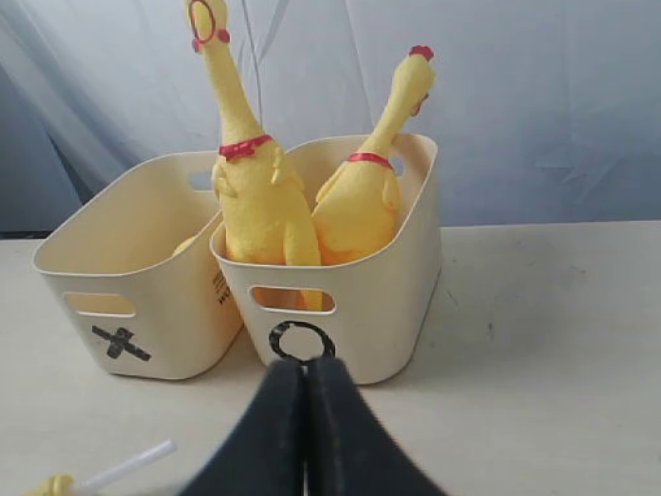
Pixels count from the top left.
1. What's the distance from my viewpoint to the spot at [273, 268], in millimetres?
512mm
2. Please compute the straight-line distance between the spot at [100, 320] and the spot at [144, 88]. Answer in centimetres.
47.6cm
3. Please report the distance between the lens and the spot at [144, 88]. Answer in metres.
0.960m
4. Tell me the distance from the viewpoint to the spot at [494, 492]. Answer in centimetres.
46.6cm
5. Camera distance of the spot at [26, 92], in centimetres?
115.4cm
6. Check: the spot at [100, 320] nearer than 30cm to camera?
No
